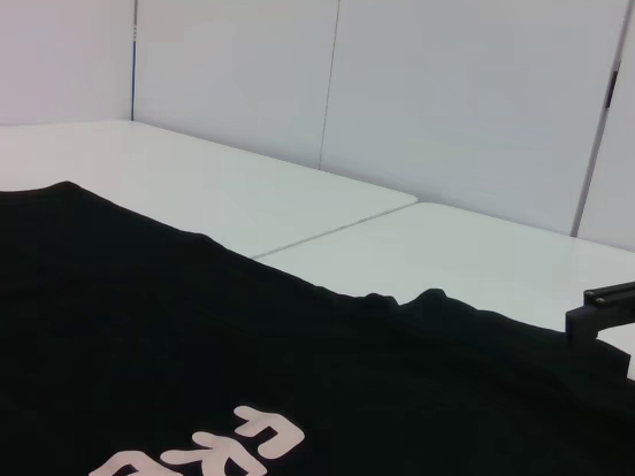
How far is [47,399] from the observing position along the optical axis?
1.248 feet

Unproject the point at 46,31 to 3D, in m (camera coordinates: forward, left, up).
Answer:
(1.020, 0.387, 0.295)

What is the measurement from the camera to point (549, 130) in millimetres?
830

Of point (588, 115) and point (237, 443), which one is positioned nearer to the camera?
point (237, 443)

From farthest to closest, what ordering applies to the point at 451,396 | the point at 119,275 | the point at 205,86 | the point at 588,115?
the point at 205,86, the point at 588,115, the point at 119,275, the point at 451,396

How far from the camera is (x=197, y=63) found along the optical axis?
3.590 feet

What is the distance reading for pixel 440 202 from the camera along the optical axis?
3.039 feet

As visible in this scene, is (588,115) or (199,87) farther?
(199,87)

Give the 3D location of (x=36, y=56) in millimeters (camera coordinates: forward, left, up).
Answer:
(1020, 402, 259)

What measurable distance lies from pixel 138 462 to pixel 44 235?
32.4 cm

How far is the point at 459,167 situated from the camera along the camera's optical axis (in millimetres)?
901

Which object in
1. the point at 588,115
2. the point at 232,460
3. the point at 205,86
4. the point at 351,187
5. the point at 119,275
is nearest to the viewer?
the point at 232,460

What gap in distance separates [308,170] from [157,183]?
24.3cm

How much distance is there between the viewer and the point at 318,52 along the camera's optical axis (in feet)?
3.205

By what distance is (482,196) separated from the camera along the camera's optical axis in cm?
89.3

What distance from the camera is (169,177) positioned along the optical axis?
86.9cm

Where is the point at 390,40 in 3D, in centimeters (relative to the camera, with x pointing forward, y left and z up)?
(91.4, -9.5, 25.6)

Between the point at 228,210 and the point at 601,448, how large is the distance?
477 mm

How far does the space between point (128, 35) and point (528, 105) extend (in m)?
0.646

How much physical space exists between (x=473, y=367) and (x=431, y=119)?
0.504m

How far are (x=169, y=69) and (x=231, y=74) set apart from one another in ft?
0.410

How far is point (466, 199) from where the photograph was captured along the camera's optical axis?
906 millimetres

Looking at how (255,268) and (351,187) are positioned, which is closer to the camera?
(255,268)
